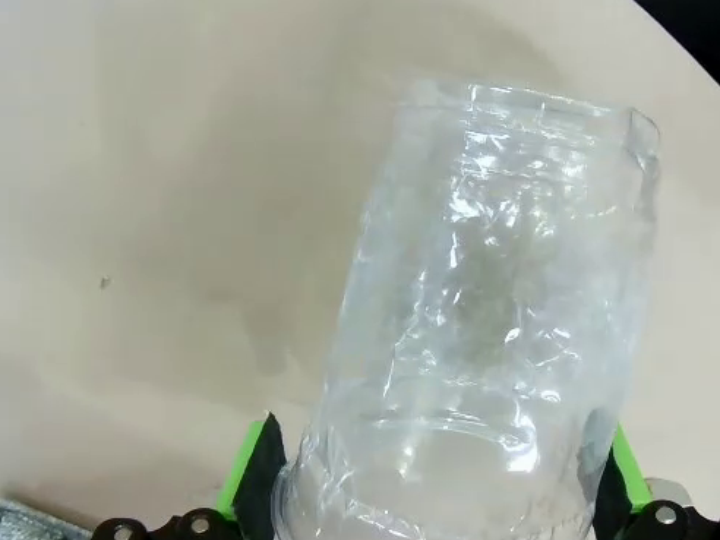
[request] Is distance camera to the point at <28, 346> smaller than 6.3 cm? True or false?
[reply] false
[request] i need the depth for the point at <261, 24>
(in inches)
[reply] 4.7 in
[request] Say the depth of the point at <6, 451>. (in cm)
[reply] 16.8 cm
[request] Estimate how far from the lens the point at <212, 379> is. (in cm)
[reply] 16.0 cm
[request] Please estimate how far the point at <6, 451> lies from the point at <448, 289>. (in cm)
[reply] 17.9 cm
